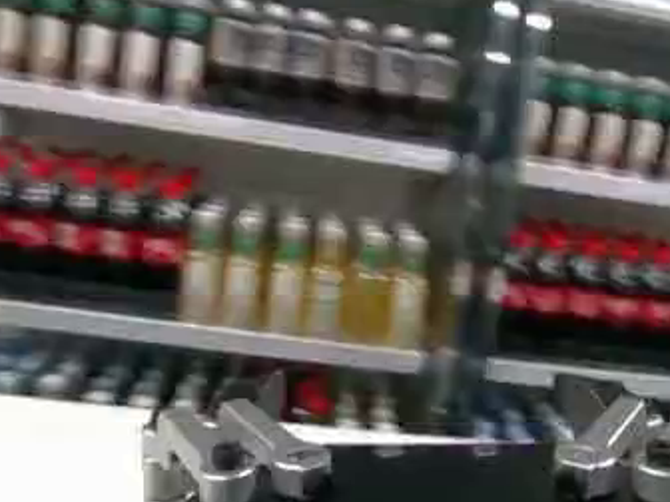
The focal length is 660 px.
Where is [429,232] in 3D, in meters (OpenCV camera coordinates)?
(0.180, -0.036, 1.230)

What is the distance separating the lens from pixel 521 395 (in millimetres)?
1392

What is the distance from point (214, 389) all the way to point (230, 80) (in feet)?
1.877

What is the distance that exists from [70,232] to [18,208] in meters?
0.091

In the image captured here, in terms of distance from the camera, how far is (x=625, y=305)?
3.946 feet

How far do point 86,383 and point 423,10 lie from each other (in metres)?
0.986

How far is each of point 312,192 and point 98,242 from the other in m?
0.484

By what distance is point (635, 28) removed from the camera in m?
1.276

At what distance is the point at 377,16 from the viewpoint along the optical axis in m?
1.388

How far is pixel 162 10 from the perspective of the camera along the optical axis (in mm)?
1123

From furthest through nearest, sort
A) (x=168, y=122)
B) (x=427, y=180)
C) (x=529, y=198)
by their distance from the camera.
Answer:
(x=529, y=198) → (x=427, y=180) → (x=168, y=122)

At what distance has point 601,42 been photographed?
1.365 metres

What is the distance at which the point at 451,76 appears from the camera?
1174 mm

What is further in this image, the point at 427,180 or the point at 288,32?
the point at 427,180

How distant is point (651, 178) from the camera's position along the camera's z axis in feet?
3.994

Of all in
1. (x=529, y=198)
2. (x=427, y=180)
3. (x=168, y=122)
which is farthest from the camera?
(x=529, y=198)

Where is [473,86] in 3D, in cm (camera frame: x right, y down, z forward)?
(23.5, -27.8, 108.8)

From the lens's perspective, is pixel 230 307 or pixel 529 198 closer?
pixel 230 307

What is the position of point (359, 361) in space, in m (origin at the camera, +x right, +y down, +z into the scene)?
(0.045, 0.191, 1.152)

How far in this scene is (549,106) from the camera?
1.184 meters

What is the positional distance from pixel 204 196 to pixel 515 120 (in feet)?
1.966

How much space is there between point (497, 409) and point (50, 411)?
3.179 feet

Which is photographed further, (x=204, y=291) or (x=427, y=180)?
(x=427, y=180)
